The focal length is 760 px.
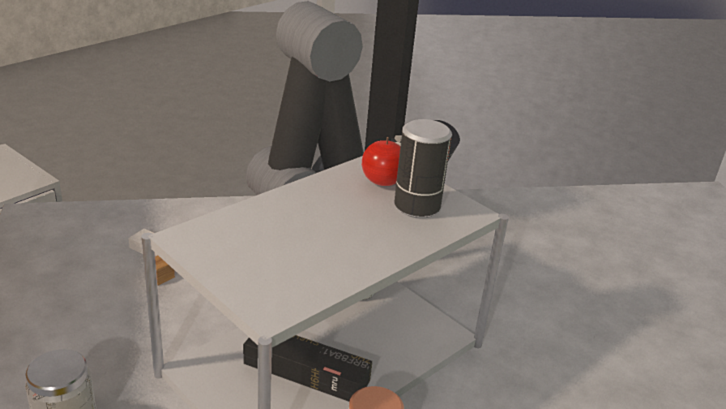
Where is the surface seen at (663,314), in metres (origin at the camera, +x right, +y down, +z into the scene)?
(0.512, 0.187, 1.292)

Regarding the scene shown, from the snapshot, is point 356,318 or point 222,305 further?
point 356,318

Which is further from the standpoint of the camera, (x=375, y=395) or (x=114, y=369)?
(x=114, y=369)

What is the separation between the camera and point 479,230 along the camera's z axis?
3.392 feet

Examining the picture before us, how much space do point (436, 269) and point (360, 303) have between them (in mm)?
190

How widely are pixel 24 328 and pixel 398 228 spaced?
592 millimetres

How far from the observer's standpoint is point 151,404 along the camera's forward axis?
1.035 metres

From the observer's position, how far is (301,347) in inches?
42.27

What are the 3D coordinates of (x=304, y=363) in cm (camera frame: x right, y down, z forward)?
(-8.1, 22.0, 104.6)

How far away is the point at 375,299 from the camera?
1.243 metres

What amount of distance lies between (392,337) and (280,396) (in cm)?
20.9

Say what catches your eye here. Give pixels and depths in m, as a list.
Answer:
- can [422, 168]: 1.000 m
- box [314, 366]: 1.044 m

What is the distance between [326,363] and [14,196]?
4.513ft

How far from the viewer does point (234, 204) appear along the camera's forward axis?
3.402 ft

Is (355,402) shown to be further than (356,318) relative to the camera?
No

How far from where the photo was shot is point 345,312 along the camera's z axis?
1.209m

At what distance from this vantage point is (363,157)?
3.594 feet

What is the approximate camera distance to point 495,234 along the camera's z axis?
3.535 feet
